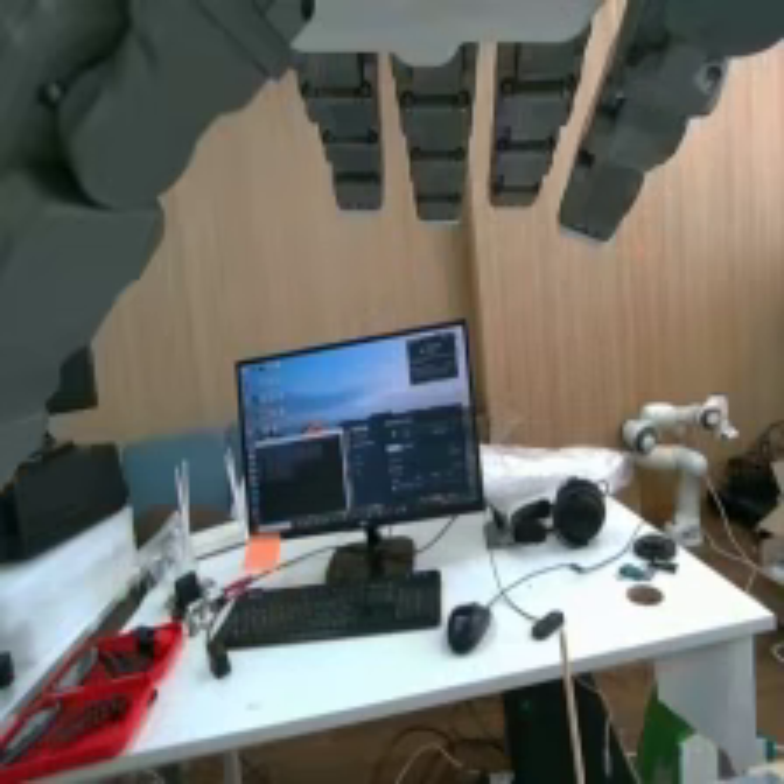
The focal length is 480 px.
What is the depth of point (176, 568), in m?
1.117
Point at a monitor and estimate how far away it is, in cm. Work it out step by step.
Position in the image: (369, 435)
Endpoints: (245, 451), (475, 427)
Apparent size = sqrt((475 - 245)**2 + (451 - 427)**2) = 231 px
True size ~ 52.0 cm
Distance = focal length * true size / apparent size = 480 * 52.0 / 231 = 108.1 cm
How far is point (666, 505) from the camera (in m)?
2.759
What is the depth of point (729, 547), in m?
2.427
